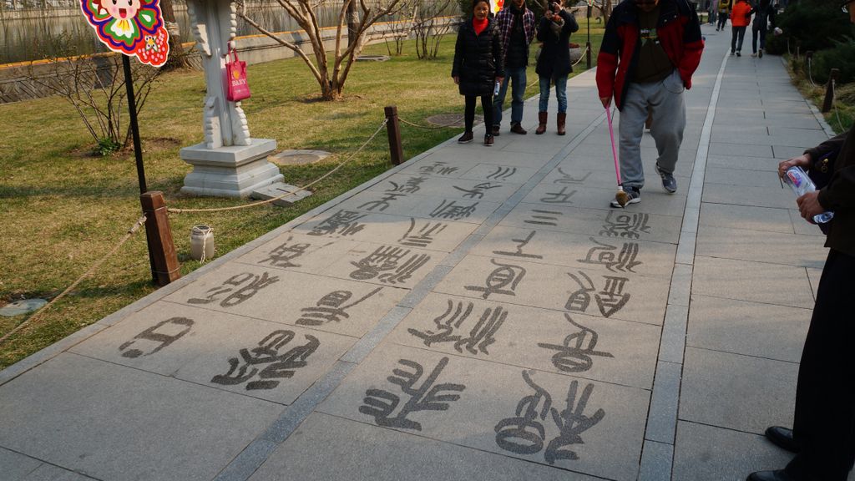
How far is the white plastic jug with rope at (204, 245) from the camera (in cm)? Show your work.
Edge pixels: (202, 224), (202, 262)
True size ≈ 29.4 cm
Size in the image = 262 - 224 = 38 px
Focal length ≈ 670 px
Depth = focal length × true size / size in the image = 670 × 29.4 / 38 = 518.4 cm
